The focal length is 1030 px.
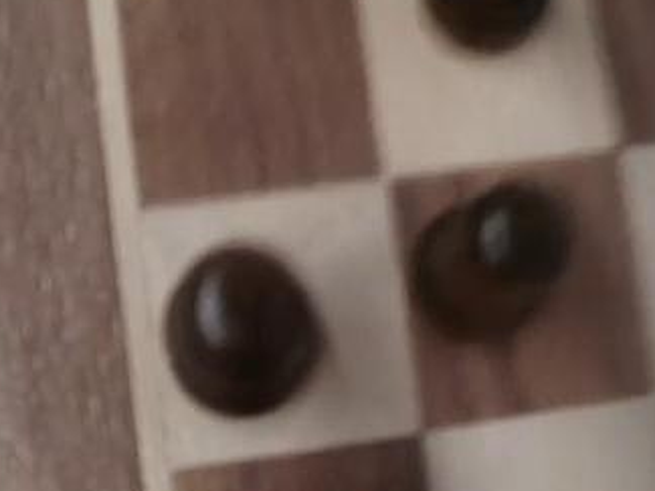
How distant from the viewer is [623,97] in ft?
0.42

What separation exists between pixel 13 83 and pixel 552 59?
67 millimetres

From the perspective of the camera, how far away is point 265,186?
12.3cm

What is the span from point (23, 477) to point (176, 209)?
0.04 m

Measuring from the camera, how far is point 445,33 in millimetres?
126

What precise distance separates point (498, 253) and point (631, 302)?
0.04 metres

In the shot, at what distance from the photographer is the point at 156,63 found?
0.12m

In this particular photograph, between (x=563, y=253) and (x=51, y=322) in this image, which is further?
(x=51, y=322)

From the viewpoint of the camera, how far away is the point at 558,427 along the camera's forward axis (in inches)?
4.76

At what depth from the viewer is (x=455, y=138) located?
12.6 cm

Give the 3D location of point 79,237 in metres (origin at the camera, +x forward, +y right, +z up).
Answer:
(0.121, -0.029, 0.001)

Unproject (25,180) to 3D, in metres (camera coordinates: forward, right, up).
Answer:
(0.121, -0.036, 0.008)

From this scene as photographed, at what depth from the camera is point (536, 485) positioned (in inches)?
4.71

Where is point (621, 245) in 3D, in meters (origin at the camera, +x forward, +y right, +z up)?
(0.125, 0.036, 0.000)

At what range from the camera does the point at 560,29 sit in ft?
0.42

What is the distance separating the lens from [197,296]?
3.18 inches

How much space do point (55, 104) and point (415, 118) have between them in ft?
0.14

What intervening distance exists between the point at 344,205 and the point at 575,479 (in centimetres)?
4.3

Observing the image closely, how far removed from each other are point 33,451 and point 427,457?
4.6cm

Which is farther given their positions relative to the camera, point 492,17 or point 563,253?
point 492,17
